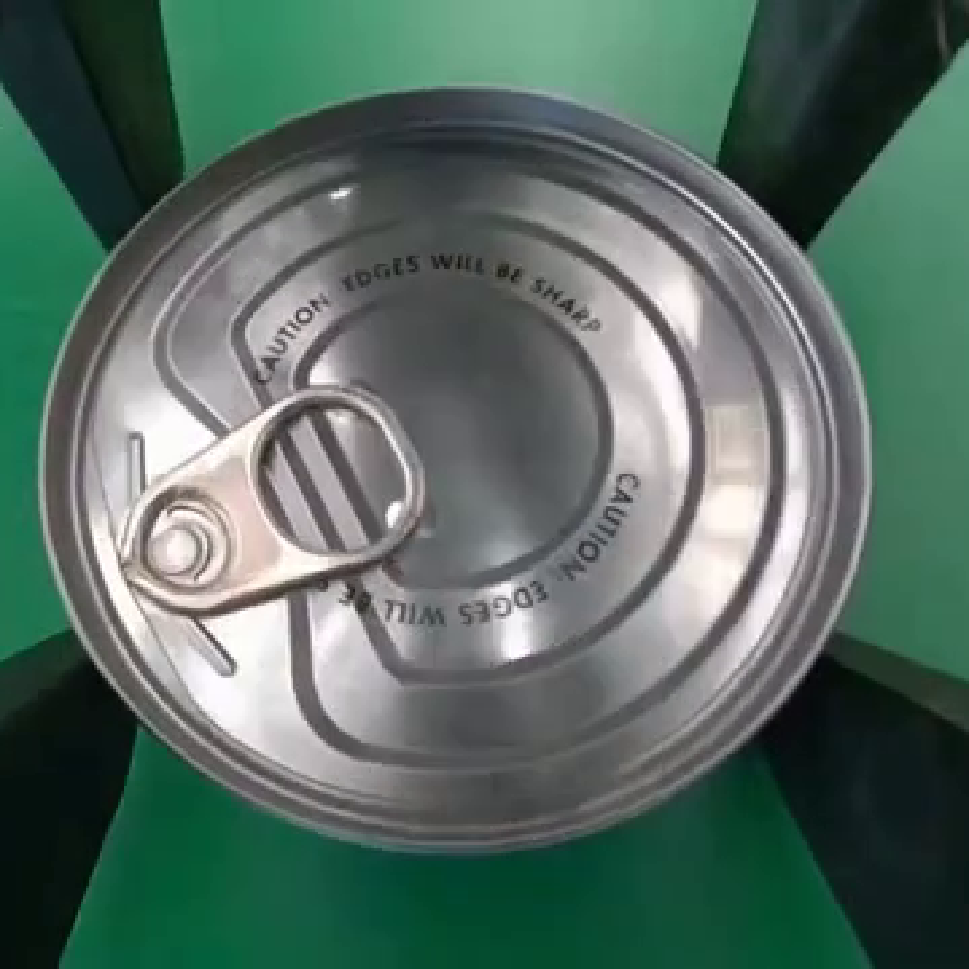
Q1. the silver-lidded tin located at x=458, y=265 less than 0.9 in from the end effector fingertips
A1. no

